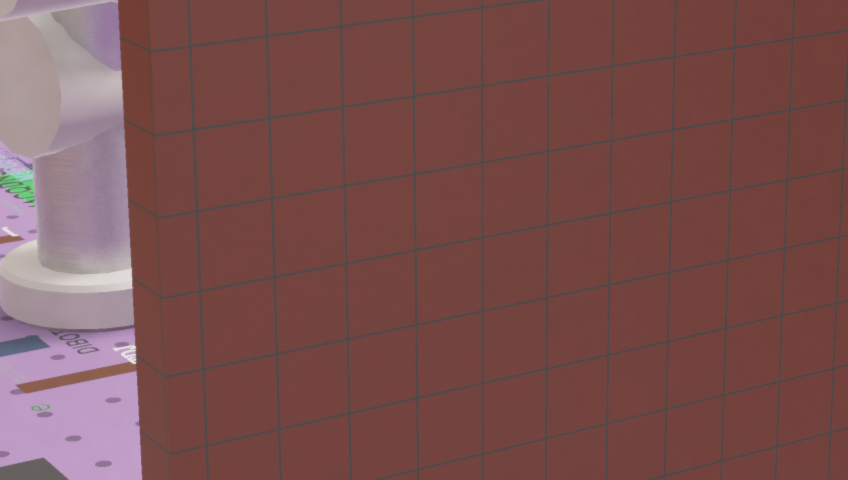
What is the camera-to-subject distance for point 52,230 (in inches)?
64.28

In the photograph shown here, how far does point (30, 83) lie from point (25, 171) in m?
0.45

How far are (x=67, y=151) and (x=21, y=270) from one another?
0.10 m

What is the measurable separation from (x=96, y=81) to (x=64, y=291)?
0.496 feet

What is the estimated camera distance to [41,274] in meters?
1.63

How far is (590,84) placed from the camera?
0.66 m

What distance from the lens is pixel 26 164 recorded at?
2046 mm

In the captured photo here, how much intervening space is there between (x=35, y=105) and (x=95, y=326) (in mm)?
161

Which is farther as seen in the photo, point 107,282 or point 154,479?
point 107,282

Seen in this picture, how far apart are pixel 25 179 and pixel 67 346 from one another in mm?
437

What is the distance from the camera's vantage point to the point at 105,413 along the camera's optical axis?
57.99 inches

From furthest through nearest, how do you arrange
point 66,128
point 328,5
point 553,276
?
point 66,128 > point 553,276 > point 328,5

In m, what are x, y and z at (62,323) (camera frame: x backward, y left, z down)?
(-1.616, 0.254, 0.059)

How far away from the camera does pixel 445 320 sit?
0.65 m

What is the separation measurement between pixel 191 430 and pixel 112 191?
3.339 feet

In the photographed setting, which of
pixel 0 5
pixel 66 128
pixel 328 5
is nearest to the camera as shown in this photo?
pixel 328 5

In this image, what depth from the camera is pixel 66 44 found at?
1.56 meters

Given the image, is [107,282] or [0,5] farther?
[107,282]

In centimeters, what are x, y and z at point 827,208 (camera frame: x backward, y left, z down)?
(-71.8, -12.6, -1.0)

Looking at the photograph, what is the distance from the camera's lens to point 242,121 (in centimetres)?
60.4

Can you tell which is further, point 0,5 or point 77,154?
point 77,154

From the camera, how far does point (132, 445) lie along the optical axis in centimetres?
142.1

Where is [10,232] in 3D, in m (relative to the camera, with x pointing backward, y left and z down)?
(-1.851, 0.333, -0.006)
